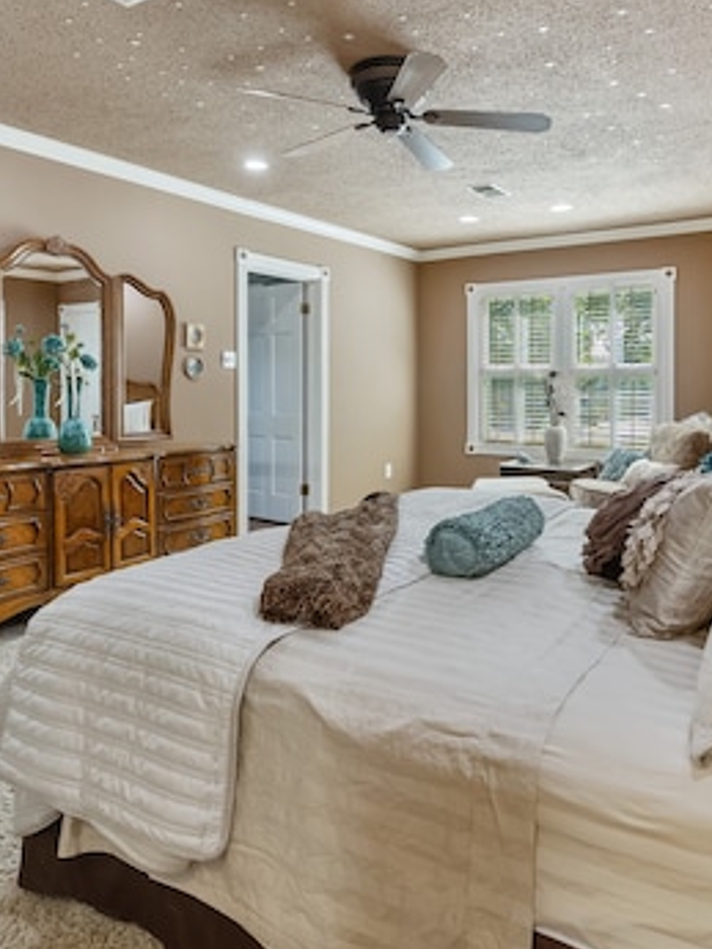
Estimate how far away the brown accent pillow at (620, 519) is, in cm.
189.3
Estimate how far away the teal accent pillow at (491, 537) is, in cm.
190.8
